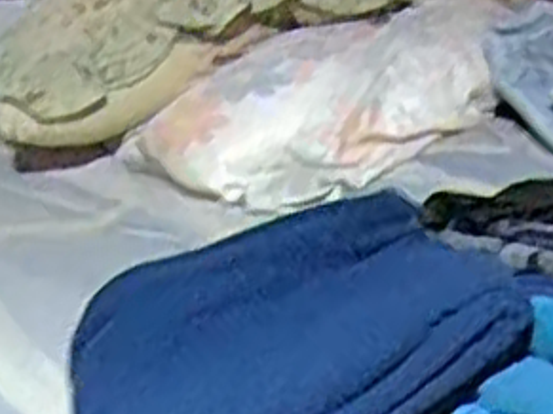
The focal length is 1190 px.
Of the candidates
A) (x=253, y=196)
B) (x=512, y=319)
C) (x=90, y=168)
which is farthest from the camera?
(x=90, y=168)

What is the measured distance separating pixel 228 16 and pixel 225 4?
0.04 metres

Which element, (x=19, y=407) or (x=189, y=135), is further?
(x=189, y=135)

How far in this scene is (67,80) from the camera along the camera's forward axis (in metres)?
1.01

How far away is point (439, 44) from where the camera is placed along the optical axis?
41.52 inches

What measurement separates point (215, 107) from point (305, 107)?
0.258 ft

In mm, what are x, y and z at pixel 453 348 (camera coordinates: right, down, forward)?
(84, 67, 573)

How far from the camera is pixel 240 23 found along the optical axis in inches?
39.05

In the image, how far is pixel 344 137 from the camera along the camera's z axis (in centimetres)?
98.9

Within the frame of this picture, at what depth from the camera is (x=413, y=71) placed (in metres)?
1.03

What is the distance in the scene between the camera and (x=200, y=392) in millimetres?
607

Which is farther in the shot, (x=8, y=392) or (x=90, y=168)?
(x=90, y=168)

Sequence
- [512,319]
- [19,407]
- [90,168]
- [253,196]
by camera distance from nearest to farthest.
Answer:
1. [512,319]
2. [19,407]
3. [253,196]
4. [90,168]

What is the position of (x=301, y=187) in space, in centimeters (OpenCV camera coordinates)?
(2.0, -1.6, 94.7)

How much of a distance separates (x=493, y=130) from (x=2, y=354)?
44.7 cm

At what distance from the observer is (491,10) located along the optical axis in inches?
43.66

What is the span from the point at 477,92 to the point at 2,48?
1.394 ft

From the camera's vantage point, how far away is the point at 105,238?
1007 millimetres

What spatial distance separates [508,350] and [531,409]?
2.9 cm

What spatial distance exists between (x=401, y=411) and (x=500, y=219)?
0.13 metres

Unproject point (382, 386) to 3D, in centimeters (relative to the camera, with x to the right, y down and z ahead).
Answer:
(5.1, 8.5, 57.2)

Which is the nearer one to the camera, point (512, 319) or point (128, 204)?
point (512, 319)

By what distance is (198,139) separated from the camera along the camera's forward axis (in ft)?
3.29
